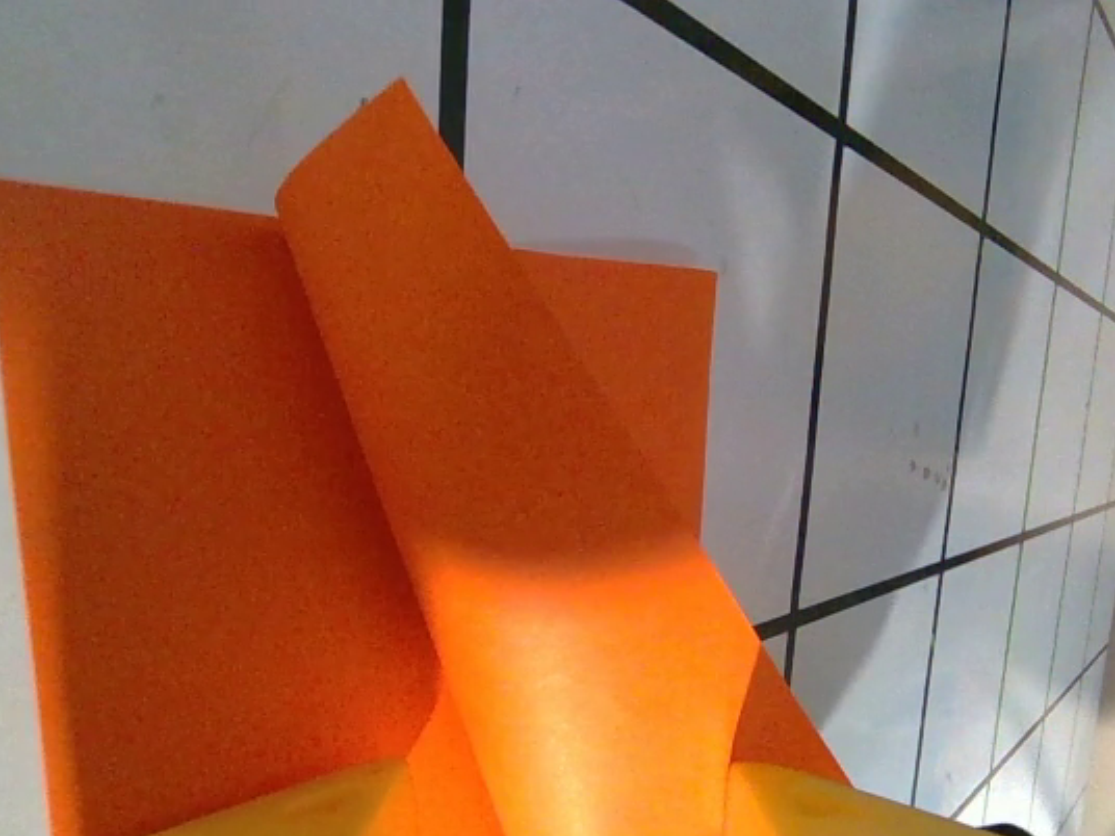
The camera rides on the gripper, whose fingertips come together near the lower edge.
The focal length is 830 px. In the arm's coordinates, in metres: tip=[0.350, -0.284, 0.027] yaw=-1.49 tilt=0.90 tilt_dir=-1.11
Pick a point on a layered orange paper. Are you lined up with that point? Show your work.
Layered orange paper: pixel (360, 460)
Spot straight below the gripper: (566, 801)
Error right in the picture ≈ -0.014 m
Error up in the picture ≈ 0.039 m
Picture right, in the arm's axes = (cos(yaw), sin(yaw)) = (cos(-1.49), sin(-1.49)) = (0.081, -0.997)
Picture up, in the arm's axes = (-sin(yaw), cos(yaw)) = (0.997, 0.081)
Move = error right * picture right + error up * picture up = -0.014 * (0.081, -0.997) + 0.039 * (0.997, 0.081) = (0.038, 0.017) m
Goal = tip + move = (0.350, -0.284) + (0.038, 0.017) = (0.388, -0.267) m
Distance to move = sqrt(0.038^2 + 0.017^2) = 0.042 m
Lined up (within 0.02 m)? 0.042 >= 0.02, so no
